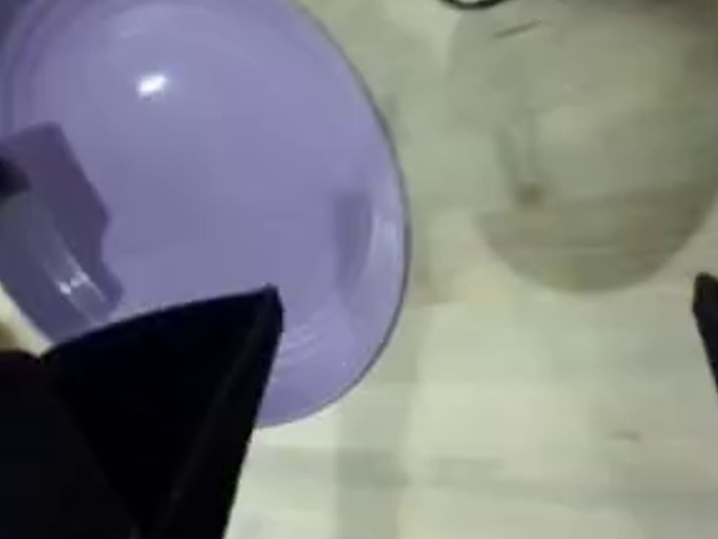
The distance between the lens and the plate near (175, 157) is 33 centimeters.
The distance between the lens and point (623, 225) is 44 centimeters.
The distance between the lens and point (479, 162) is 50 centimeters.
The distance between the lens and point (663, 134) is 41 centimeters.
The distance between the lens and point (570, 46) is 44 centimeters.
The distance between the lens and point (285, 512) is 69 centimeters.
